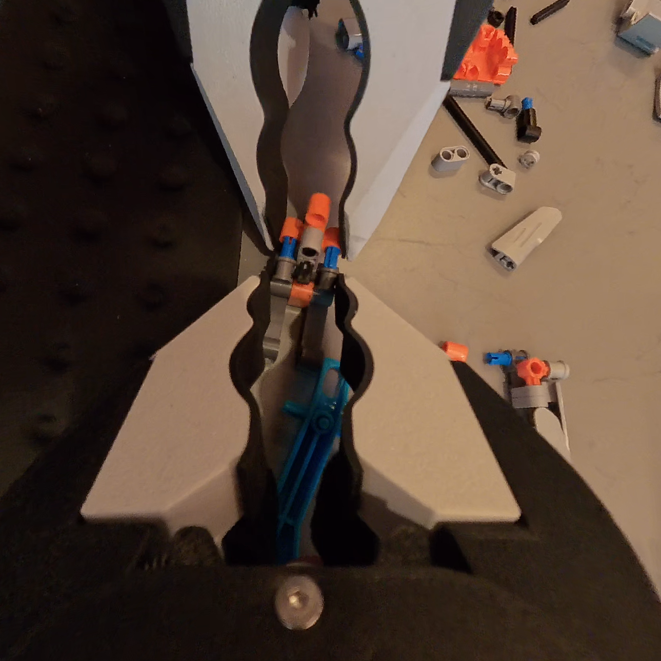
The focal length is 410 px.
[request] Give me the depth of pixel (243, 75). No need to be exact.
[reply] 11 cm
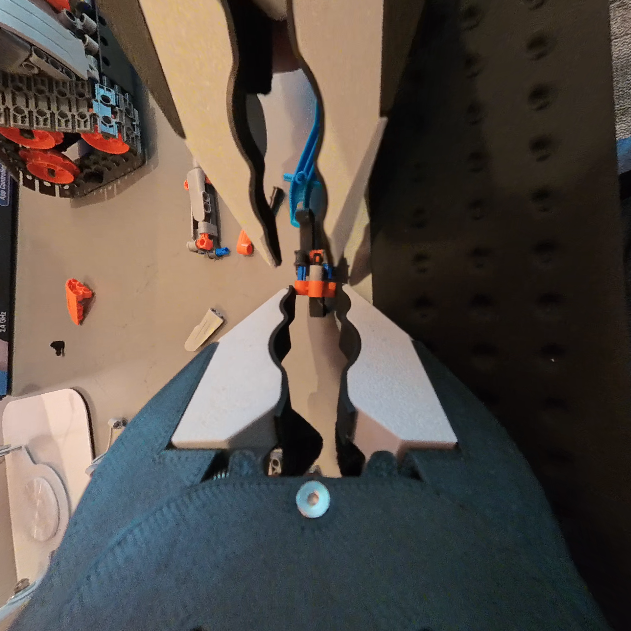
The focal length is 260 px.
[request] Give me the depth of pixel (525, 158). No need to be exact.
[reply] 11 cm
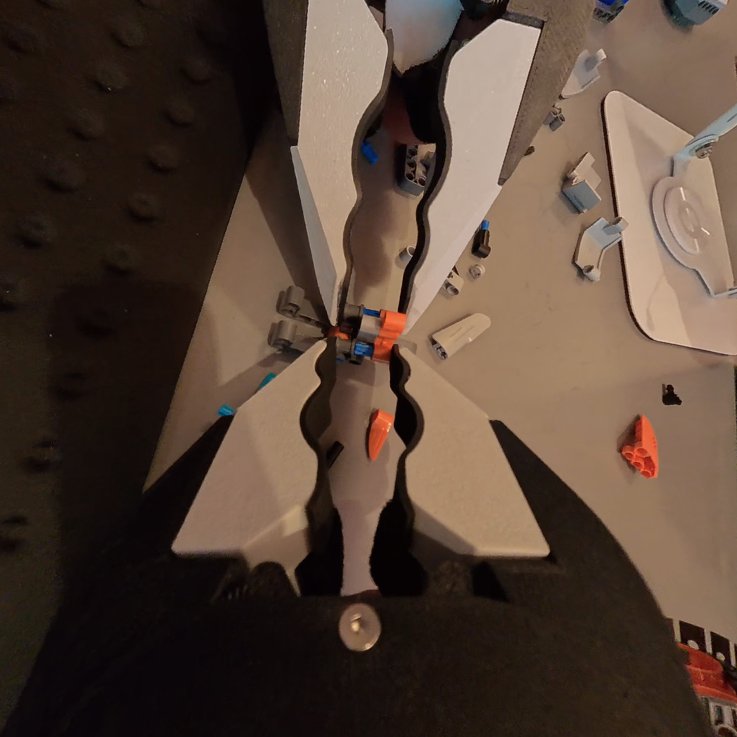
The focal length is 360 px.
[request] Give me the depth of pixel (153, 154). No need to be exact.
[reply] 13 cm
